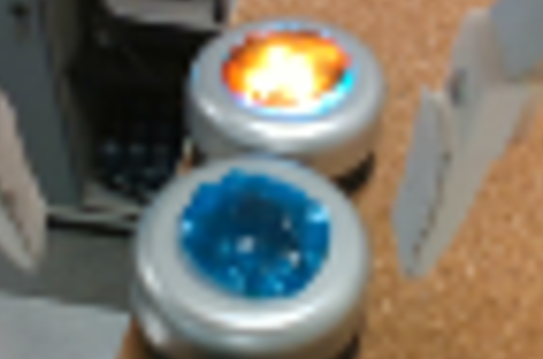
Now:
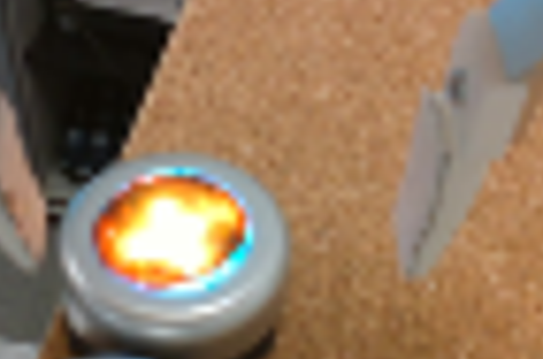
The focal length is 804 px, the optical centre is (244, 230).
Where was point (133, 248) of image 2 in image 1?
[257, 79]
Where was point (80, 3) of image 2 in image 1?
[117, 19]
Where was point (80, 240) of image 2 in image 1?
[211, 79]
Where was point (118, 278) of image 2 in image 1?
[247, 102]
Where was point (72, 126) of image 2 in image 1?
[109, 137]
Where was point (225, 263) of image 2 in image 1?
[334, 89]
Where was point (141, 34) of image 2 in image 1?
[175, 44]
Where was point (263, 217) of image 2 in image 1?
[361, 58]
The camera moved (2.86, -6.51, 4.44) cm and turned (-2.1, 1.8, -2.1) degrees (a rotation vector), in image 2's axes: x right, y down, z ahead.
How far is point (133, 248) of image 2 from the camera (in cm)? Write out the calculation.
Same point in image 1: (257, 79)
Lens distortion: small
With the camera's turn undone = (257, 79) rotated by (2.1, -1.8, 2.1) degrees = (238, 48)
Shift in y = 48 - 248 = -200 px
Pixels from centre = 48 - 230 = -182 px
Depth = (focal length * move down - pixels from centre * move ahead) / shift = (804 * (-6.51) - (-182) * 4.44) / (-200) = (-5234.04 - (-808.08)) / (-200) = -4425.96 / (-200) = 22.1 cm
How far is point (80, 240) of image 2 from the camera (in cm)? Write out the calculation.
Same point in image 1: (211, 79)
Lens distortion: small
With the camera's turn undone = (211, 79) rotated by (2.1, -1.8, 2.1) degrees = (191, 46)
Shift in y = 46 - 240 = -194 px
Pixels from centre = 46 - 230 = -184 px
Depth = (focal length * move down - pixels from centre * move ahead) / shift = (804 * (-6.51) - (-184) * 4.44) / (-194) = (-5234.04 - (-816.96)) / (-194) = -4417.08 / (-194) = 22.8 cm
